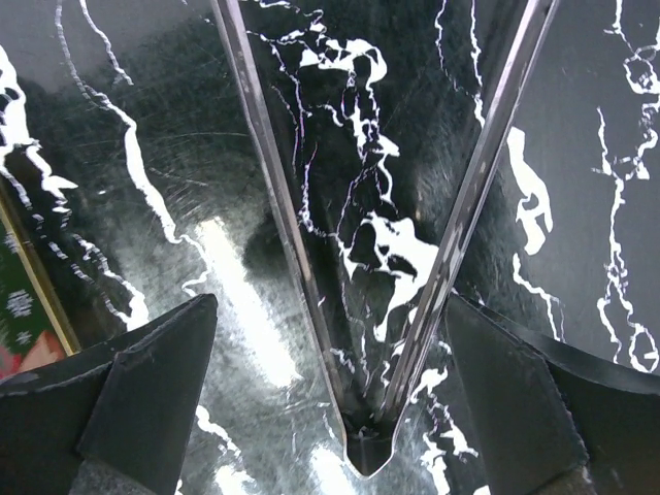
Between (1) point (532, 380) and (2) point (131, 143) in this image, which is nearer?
(1) point (532, 380)

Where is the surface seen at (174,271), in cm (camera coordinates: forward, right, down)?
(17.6, -7.0, 0.9)

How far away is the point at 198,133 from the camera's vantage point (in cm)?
15.7

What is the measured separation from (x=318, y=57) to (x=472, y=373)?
0.121m

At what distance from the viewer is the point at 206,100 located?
15.3 centimetres

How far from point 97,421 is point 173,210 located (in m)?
0.106

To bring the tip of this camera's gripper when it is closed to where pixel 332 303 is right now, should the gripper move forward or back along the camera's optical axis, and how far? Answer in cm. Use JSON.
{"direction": "forward", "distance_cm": 2.8}

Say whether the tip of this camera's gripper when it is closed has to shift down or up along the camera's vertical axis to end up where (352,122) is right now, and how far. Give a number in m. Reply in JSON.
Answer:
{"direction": "up", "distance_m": 0.068}

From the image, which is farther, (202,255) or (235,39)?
(202,255)

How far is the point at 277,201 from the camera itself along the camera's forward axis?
0.539 feet

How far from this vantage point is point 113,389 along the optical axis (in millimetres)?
81

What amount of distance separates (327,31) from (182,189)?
0.083 meters

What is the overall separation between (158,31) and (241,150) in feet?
0.167

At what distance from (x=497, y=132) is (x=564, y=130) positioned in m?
0.025

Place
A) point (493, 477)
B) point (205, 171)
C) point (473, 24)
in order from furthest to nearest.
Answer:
point (205, 171) > point (473, 24) > point (493, 477)

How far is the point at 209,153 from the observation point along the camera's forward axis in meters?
0.159

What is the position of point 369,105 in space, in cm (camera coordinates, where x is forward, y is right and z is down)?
(15.1, 1.3, -5.5)

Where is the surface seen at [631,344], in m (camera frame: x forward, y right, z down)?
(0.178, 0.133, 0.041)

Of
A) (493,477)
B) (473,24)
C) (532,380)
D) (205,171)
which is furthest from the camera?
(205,171)

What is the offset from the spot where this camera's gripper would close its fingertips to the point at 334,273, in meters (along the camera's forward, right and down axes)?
(0.024, 0.002, -0.010)

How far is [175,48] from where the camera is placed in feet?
0.484

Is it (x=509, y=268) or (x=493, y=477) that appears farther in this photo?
(x=509, y=268)

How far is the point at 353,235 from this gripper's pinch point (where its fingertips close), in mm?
33

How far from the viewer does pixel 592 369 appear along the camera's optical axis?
0.261 feet

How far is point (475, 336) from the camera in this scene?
0.121 m

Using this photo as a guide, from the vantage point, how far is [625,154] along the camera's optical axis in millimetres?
152
